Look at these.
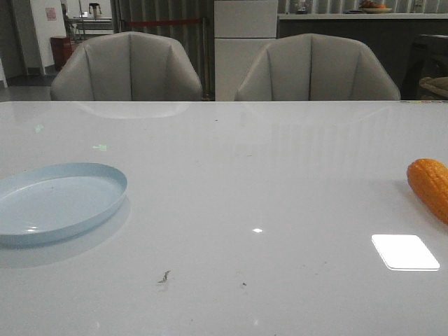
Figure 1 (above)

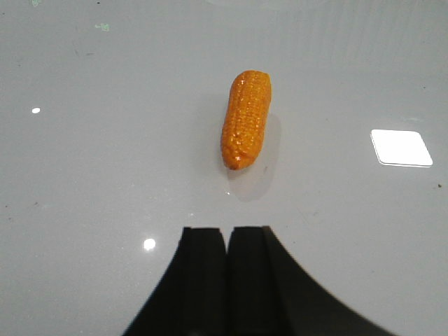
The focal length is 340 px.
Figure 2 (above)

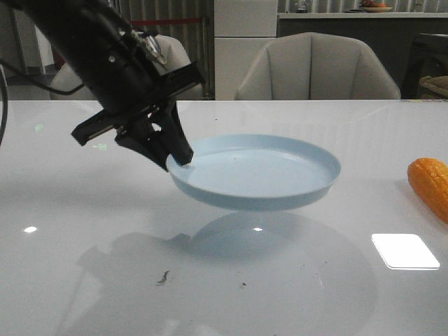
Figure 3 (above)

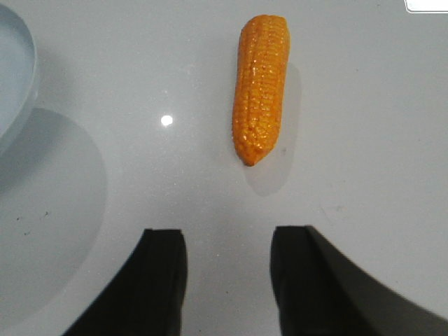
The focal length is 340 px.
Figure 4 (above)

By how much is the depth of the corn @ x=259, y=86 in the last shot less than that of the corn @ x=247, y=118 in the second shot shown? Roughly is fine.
4 cm

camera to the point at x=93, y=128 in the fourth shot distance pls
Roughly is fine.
approximately 31 cm

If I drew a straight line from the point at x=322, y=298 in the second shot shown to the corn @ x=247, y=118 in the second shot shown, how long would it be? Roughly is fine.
approximately 24 cm

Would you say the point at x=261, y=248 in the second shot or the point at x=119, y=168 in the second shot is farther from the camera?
the point at x=119, y=168 in the second shot

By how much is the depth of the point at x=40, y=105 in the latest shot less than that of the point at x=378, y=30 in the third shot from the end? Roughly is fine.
23 cm

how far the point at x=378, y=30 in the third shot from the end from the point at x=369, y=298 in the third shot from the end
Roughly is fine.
approximately 47 cm

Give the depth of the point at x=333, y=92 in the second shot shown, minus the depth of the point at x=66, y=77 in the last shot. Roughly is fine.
8 cm

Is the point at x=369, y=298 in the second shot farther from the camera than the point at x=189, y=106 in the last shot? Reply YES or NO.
NO

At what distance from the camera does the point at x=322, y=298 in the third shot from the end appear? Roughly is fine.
approximately 8 cm

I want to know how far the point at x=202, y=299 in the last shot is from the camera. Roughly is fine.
approximately 24 cm

